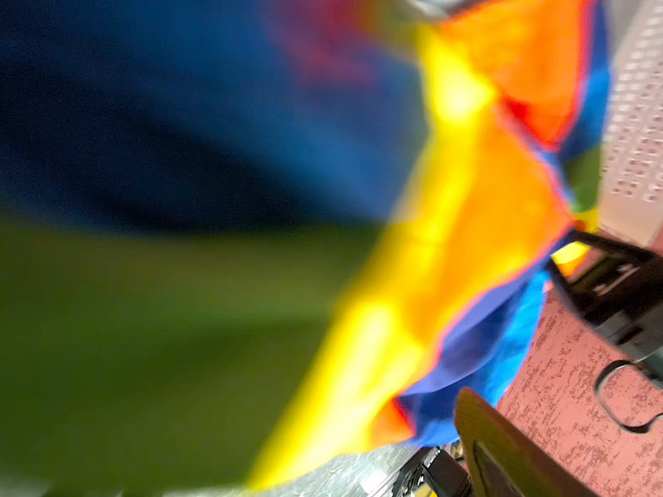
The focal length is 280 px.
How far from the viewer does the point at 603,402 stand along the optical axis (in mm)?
596

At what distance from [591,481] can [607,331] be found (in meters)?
0.659

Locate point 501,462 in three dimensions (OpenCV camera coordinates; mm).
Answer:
(44, 52, 76)

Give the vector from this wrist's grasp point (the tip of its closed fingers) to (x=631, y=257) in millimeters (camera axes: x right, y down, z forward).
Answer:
(228, -44, 125)

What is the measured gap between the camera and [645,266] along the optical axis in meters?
0.214

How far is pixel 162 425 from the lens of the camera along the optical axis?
3.24 inches

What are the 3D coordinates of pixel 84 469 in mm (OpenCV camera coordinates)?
(-69, 58, 75)

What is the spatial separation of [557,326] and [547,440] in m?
0.246

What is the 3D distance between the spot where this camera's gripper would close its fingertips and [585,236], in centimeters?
25.3

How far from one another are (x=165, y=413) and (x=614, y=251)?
306 millimetres

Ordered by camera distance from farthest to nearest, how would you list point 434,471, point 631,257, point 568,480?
1. point 434,471
2. point 631,257
3. point 568,480

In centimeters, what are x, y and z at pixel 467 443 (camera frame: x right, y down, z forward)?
(4.2, 5.7, 9.0)

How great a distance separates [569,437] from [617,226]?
1.694 ft

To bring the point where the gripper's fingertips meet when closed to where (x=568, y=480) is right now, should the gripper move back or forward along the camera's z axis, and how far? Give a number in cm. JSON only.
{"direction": "back", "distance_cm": 3.1}

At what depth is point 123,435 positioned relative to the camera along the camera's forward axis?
0.261 ft

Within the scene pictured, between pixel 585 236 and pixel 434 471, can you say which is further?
pixel 434 471

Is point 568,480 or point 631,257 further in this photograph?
point 631,257

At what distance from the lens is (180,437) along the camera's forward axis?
88 millimetres

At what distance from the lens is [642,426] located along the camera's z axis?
0.539m

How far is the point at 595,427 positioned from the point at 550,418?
0.074m

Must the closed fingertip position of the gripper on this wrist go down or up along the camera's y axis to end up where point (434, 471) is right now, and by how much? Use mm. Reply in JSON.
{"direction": "down", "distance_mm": 297}

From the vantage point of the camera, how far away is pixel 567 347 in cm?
64.1

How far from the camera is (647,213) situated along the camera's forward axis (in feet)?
1.137

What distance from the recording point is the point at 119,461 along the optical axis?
0.064 meters

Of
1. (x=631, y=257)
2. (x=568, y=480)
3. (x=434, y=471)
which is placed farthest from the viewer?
(x=434, y=471)

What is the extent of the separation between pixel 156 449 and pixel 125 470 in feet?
0.042
